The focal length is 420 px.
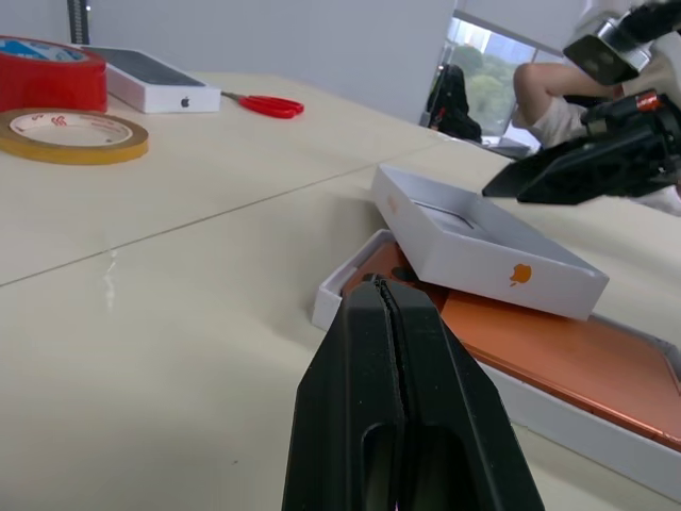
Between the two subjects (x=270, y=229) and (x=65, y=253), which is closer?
(x=65, y=253)

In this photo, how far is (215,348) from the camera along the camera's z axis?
0.564 ft

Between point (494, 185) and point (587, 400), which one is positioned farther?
point (494, 185)

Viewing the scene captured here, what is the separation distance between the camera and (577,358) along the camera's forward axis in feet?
0.64

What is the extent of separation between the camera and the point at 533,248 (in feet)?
0.81

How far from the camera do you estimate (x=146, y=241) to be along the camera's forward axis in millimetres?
229

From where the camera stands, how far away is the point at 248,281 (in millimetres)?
217

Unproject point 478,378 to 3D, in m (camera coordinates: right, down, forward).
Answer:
(0.021, 0.020, 0.067)

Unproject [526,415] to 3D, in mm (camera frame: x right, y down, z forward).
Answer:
(76, 67, 174)

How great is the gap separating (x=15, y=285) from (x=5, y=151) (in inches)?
6.53

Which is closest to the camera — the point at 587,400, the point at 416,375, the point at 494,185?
the point at 416,375

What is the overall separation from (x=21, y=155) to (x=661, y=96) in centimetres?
39.9

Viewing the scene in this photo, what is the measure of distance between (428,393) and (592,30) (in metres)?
0.26

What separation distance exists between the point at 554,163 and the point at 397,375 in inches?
8.57

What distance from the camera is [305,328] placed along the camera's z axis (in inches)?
7.74

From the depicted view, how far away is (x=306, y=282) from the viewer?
0.754ft

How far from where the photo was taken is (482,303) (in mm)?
217

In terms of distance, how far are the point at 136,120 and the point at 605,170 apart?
394 millimetres

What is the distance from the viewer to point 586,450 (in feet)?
0.55

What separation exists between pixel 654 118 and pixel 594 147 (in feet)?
0.12

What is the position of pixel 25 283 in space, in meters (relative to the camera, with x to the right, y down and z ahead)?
(-0.139, 0.012, 0.179)

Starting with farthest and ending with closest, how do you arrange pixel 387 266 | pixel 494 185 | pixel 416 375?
pixel 494 185
pixel 387 266
pixel 416 375

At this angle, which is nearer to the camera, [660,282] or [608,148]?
[608,148]
